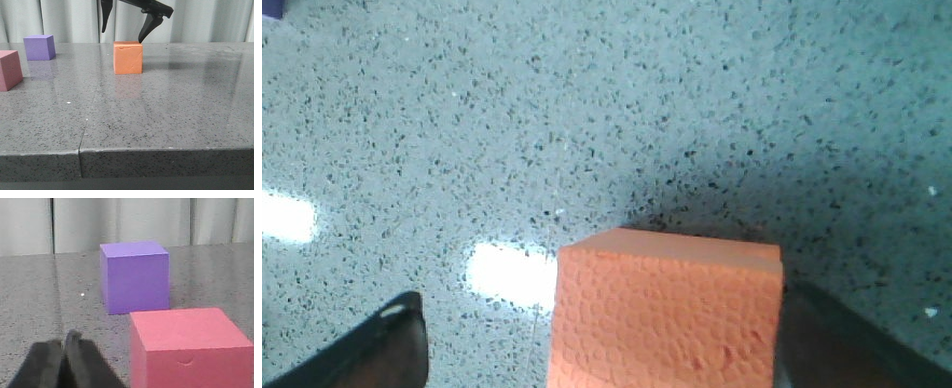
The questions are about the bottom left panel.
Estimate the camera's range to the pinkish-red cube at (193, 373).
27.8 centimetres.
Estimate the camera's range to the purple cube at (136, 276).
47.2 centimetres.
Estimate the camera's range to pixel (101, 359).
10.1 centimetres.
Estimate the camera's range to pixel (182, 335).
28.8 centimetres.
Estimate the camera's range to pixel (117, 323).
45.9 centimetres.
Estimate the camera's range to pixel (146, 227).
73.3 centimetres.
